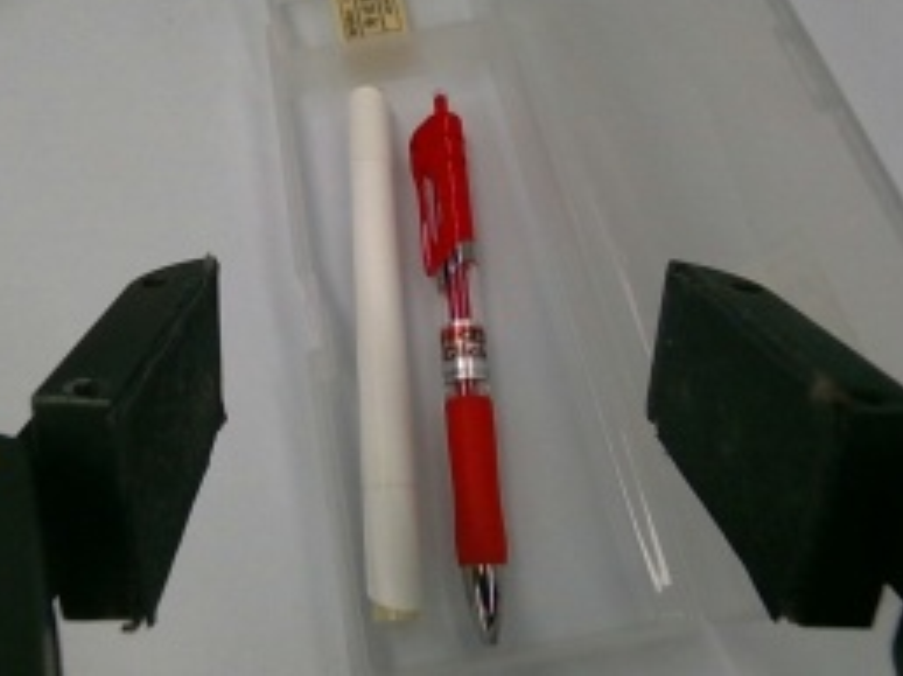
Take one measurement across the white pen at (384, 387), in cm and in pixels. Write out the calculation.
Physical size ≈ 14.4 cm
Endpoints: (371, 88), (395, 616)
Apparent size = √((395 − 371)² + (616 − 88)²) = 529 px
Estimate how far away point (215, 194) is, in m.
0.231
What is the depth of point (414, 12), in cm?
25.8
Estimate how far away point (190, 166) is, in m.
0.237
